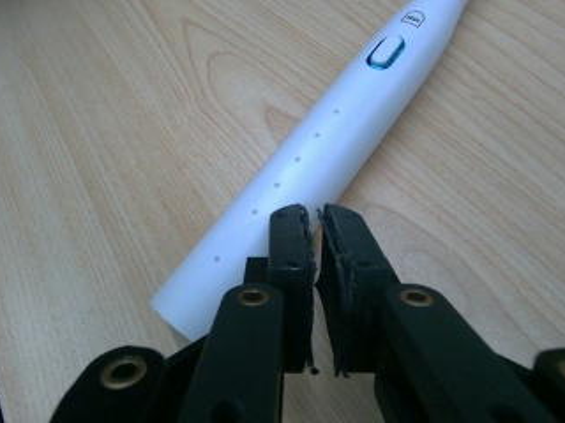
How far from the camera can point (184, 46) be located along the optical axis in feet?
0.58

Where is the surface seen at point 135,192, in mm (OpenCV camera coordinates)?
(-57, -7, 147)

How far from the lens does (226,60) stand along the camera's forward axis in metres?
0.17

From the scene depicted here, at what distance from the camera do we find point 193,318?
9.3 centimetres

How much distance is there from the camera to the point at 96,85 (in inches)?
6.96

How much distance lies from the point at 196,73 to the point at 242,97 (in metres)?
0.03

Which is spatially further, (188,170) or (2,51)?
(2,51)

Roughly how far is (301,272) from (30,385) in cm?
10.8

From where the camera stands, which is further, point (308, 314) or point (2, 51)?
point (2, 51)

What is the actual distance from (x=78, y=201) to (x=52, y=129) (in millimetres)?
44

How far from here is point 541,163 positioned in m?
0.13

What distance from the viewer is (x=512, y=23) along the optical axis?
5.99 inches

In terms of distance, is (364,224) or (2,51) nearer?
(364,224)

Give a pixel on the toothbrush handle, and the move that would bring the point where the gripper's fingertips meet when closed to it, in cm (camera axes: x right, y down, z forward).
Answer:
(322, 147), offset (0.3, -2.4, -0.8)

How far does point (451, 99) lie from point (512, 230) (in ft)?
0.17

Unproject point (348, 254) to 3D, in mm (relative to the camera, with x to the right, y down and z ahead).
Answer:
(13, 9, 77)

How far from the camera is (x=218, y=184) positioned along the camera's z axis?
143 mm

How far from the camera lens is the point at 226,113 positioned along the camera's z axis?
156 millimetres
